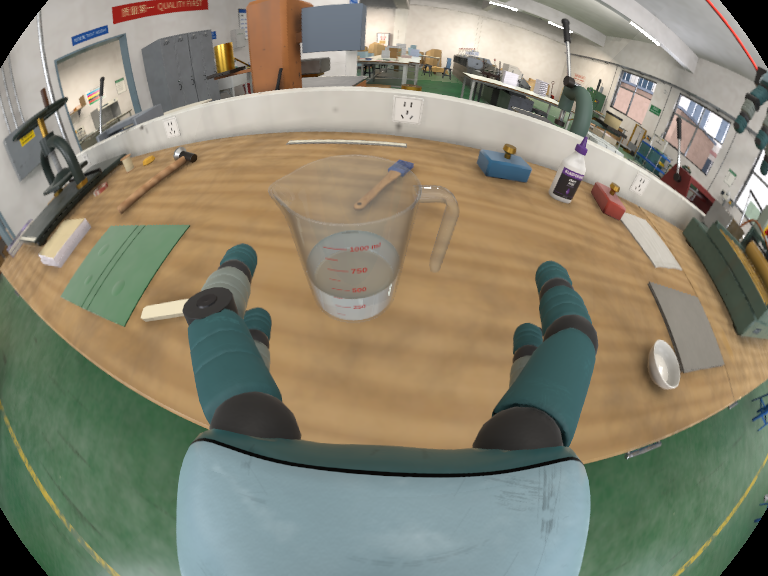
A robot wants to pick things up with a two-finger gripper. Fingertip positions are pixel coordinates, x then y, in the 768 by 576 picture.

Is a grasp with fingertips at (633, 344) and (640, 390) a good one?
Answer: No

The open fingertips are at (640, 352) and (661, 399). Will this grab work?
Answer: Yes

